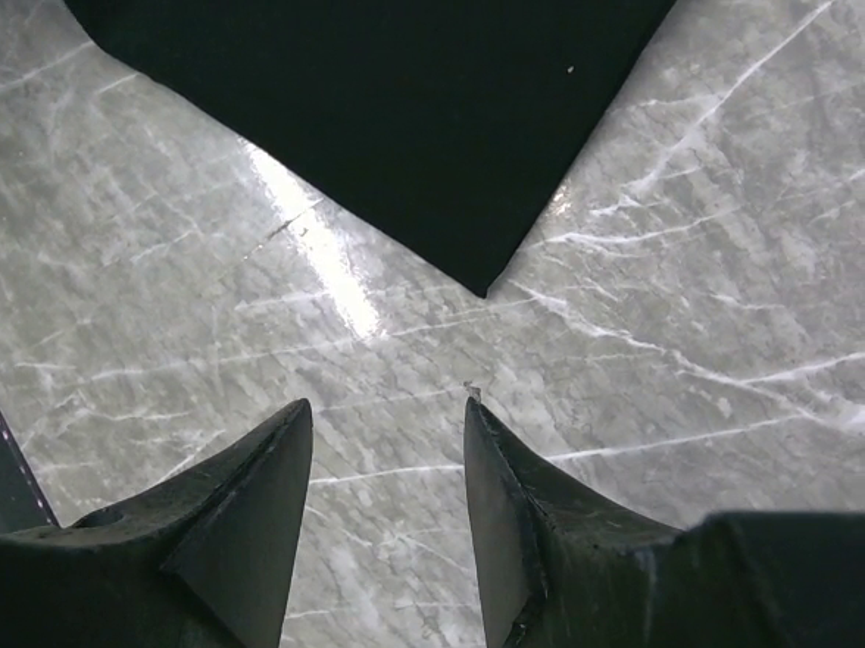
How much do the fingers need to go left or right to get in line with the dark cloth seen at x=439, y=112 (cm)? 2.0 centimeters right
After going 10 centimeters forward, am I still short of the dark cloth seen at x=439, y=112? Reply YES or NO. YES
